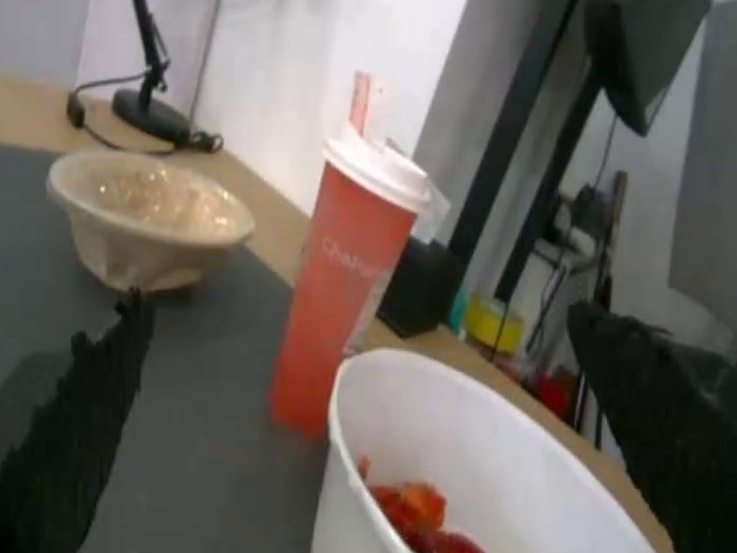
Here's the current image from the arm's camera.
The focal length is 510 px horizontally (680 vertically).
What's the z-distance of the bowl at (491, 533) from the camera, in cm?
about 40 cm
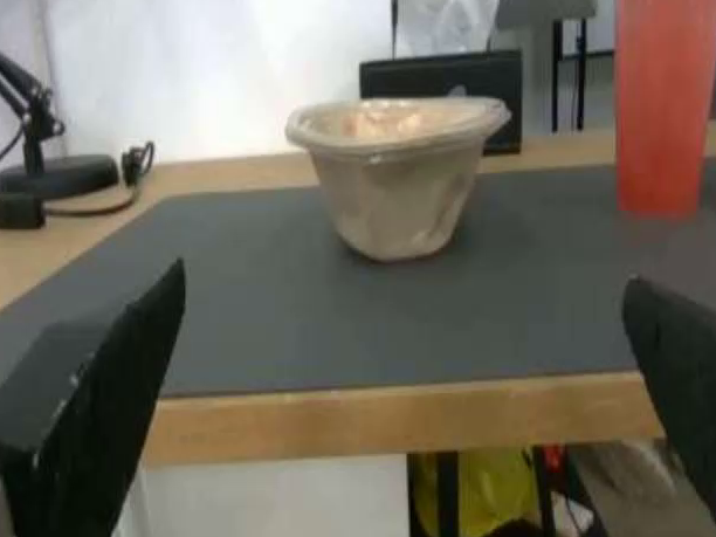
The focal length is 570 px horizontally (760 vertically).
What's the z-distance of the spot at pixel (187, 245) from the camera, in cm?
about 45 cm
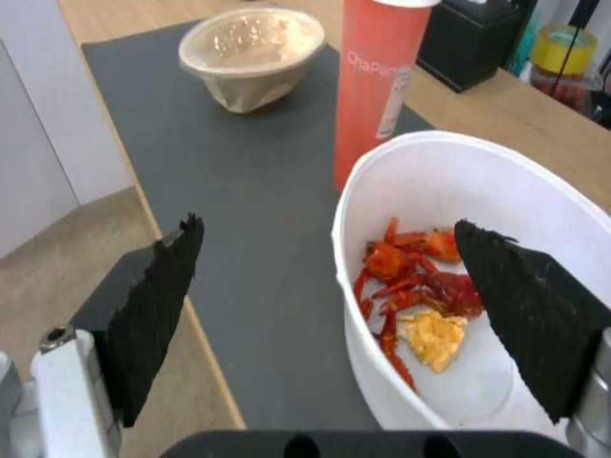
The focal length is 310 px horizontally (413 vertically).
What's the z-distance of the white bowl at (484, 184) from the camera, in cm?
about 30 cm
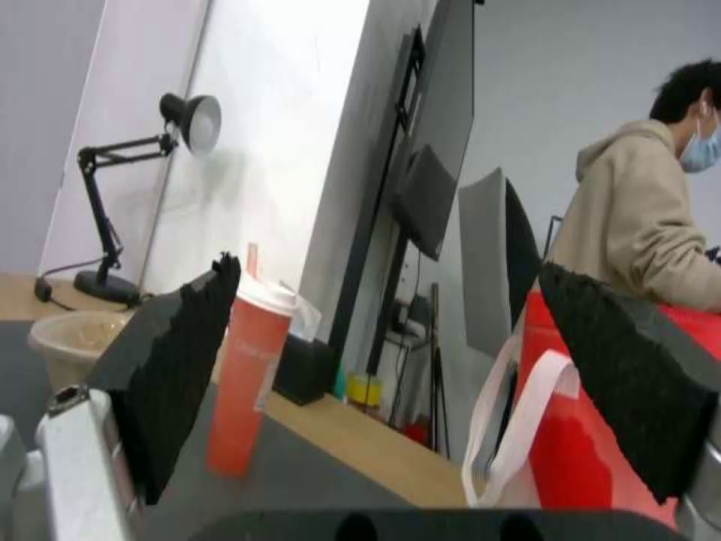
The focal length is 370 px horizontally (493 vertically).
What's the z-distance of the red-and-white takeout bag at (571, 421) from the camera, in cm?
about 25 cm
